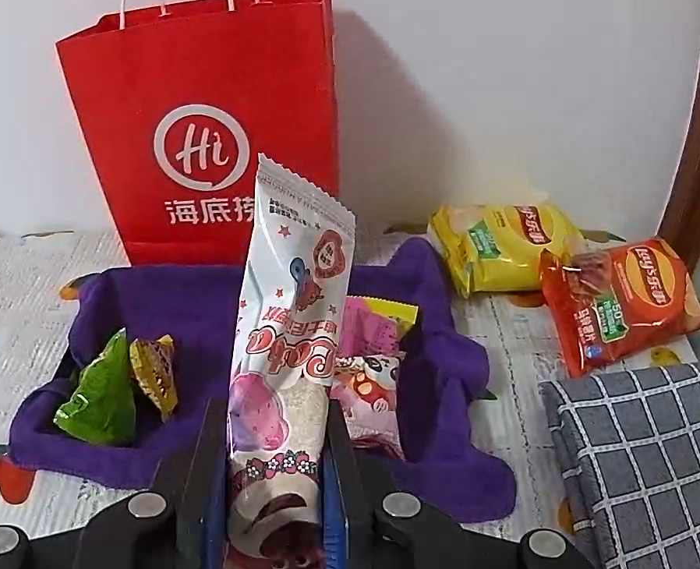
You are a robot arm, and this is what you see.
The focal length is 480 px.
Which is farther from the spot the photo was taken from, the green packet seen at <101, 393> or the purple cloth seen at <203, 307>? The purple cloth lies farther out.
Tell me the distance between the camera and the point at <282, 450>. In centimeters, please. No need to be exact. The camera is 10 cm from the point at <282, 450>.
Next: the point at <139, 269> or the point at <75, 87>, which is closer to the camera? Closer: the point at <75, 87>
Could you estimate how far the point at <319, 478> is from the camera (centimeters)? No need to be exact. 10 cm, roughly.
